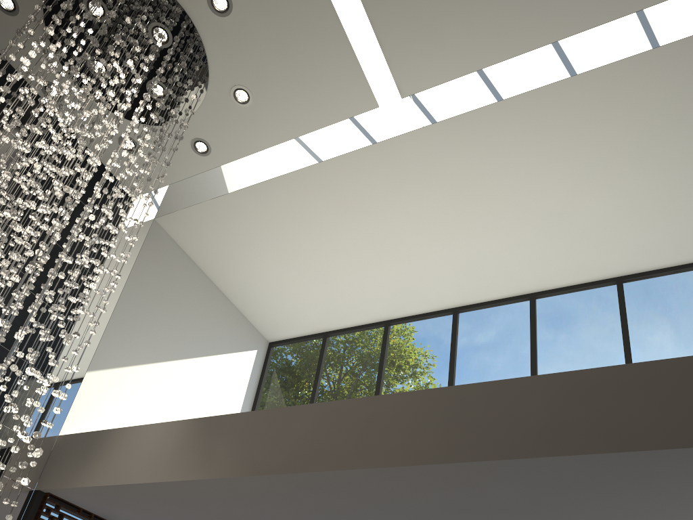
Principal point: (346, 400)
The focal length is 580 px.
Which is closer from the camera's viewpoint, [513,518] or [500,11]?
[513,518]

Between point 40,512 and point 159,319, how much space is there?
93.9 inches

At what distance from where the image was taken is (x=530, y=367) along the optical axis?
5.97m

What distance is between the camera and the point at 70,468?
4.66 metres

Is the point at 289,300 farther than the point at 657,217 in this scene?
Yes

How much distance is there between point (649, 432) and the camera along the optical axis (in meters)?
2.76

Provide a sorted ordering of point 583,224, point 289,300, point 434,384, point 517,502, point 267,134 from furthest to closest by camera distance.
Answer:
point 289,300
point 434,384
point 583,224
point 267,134
point 517,502

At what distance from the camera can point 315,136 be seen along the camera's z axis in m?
5.13

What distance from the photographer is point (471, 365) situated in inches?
248

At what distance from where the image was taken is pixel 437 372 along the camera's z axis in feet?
21.2

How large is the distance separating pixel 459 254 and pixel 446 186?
0.88 metres

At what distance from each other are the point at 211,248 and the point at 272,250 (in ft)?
2.33

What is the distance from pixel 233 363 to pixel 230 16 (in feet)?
12.4

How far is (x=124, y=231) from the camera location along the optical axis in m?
4.45

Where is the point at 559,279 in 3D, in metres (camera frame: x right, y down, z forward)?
(2.26, -1.28, 6.19)

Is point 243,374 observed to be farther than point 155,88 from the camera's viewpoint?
Yes

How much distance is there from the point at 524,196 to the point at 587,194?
0.54 metres

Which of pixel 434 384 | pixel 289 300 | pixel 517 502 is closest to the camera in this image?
pixel 517 502

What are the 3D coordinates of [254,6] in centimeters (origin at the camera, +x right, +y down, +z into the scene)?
(-67, -289, 428)

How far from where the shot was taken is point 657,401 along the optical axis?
9.27 feet

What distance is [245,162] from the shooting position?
18.0 feet

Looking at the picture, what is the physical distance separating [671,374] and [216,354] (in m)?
5.19

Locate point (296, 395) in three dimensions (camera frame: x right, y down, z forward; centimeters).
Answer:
(-63, -6, 727)
